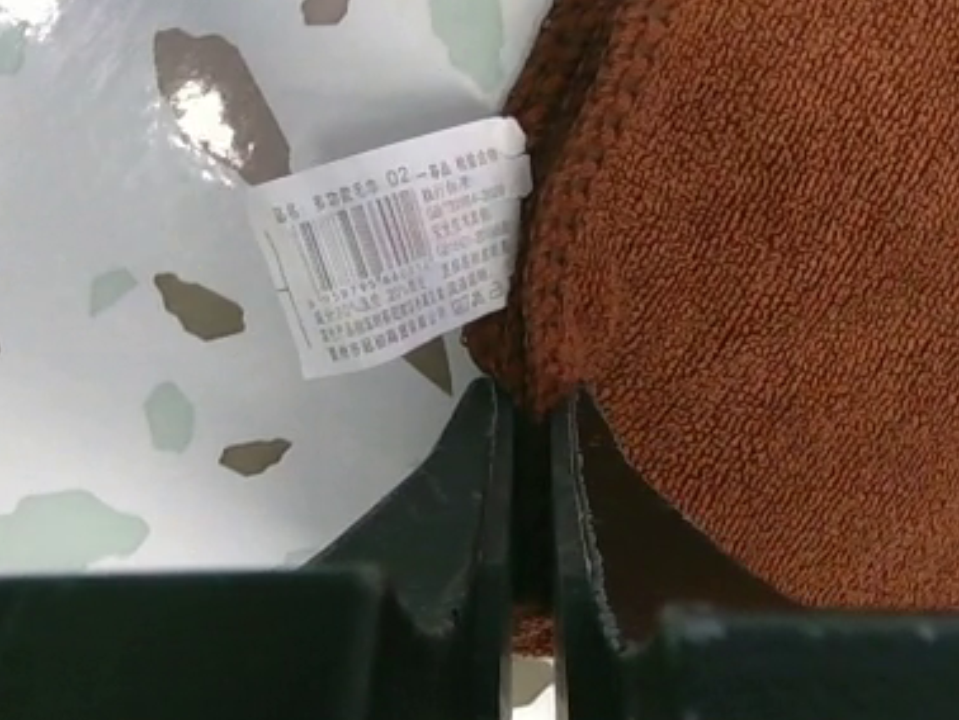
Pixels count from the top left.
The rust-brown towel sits 13.3 cm from the camera.
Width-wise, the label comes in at 3.2 cm.
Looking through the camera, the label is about 12.4 cm away.
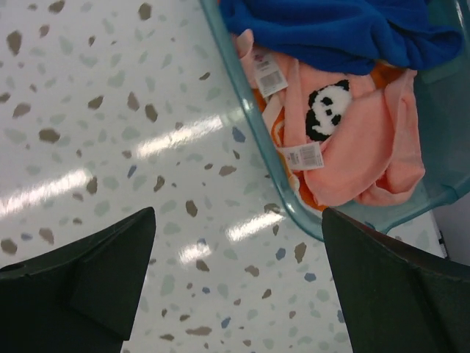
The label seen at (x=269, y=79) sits 30.2 cm from the camera.
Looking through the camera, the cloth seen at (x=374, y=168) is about 31.3 cm away.
